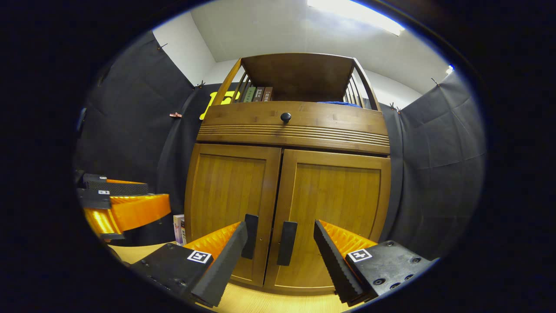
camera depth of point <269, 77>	678mm
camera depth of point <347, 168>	284mm
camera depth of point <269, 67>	597mm
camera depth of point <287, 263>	226mm
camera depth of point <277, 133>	333mm
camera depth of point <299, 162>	304mm
